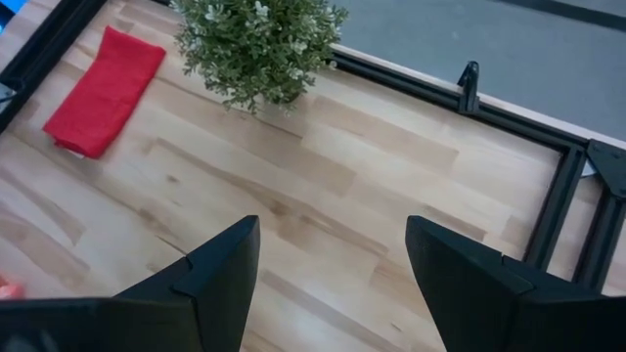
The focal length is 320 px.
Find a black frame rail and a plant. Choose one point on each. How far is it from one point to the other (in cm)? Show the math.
Black frame rail: at (46, 47), depth ≈ 61.8 cm
Plant: at (252, 43), depth ≈ 33.6 cm
Offset across the image ≈ 47.0 cm
Depth offset = 61.8 - 33.6 = 28.2 cm
Total distance = √(offset across the image² + depth offset²) = √(47.0² + 28.2²) = 54.8 cm
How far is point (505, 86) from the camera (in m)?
1.403
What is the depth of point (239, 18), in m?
0.325
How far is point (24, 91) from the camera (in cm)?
59.3
